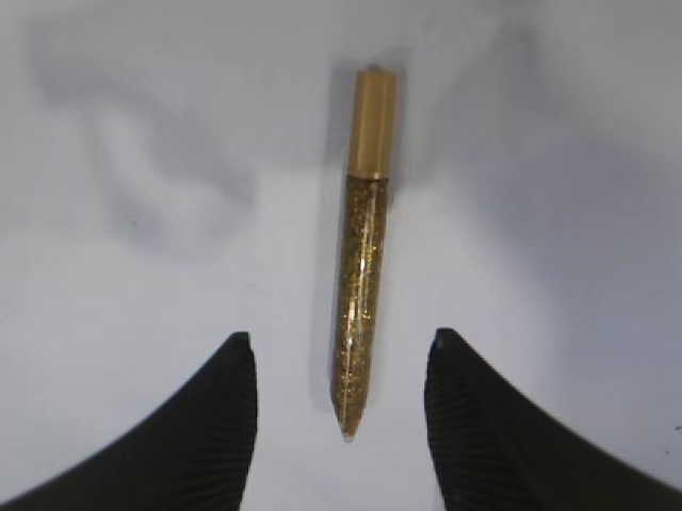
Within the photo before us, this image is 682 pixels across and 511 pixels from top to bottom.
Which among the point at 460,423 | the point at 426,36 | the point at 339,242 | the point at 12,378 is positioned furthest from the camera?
the point at 12,378

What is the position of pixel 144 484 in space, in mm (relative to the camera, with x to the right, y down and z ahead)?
(-24, 30, 64)

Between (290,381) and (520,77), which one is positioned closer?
(520,77)

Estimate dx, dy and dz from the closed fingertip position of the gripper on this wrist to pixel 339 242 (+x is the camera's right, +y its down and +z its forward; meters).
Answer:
(0.000, -0.023, 0.061)

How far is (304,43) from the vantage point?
0.535 ft

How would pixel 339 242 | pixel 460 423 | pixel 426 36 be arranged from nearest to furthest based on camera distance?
pixel 460 423, pixel 426 36, pixel 339 242

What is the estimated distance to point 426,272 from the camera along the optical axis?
0.184 meters

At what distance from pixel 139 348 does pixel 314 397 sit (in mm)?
70

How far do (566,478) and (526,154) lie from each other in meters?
0.123

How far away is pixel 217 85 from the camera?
16.9 cm

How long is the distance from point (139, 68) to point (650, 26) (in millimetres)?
157

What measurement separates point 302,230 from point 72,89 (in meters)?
0.087

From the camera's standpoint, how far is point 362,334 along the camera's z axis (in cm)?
18.0

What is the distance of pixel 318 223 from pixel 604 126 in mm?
97

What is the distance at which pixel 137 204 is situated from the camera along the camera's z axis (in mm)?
182

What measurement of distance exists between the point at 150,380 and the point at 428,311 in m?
0.111

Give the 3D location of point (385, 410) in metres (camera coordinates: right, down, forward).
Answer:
(0.016, 0.068, 0.203)

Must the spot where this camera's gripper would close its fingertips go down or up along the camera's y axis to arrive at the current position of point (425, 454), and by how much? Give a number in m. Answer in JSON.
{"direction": "down", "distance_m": 0.061}

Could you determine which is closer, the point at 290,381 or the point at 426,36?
the point at 426,36

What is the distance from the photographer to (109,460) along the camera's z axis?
0.231ft

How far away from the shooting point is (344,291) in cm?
17.6

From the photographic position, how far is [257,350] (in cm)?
19.8

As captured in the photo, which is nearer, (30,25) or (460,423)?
(460,423)

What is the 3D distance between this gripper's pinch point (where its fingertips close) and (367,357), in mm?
66

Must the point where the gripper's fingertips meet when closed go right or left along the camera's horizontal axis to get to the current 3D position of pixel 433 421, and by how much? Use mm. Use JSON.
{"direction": "right", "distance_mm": 20}

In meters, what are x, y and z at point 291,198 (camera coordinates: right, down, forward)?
(-0.018, -0.013, 0.179)

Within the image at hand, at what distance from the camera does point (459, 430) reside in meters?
0.093
